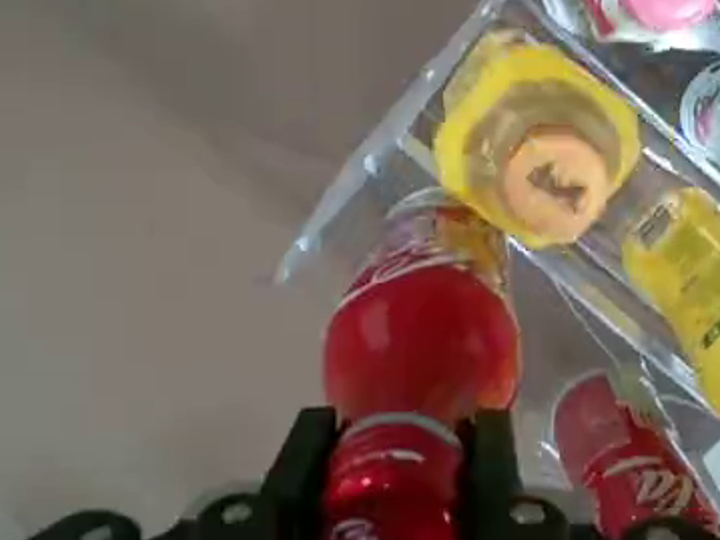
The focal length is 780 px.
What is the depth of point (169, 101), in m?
0.516
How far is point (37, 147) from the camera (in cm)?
52.4
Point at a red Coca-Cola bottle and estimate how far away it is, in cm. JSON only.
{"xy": [420, 342], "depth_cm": 17.2}
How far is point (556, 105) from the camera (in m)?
0.242
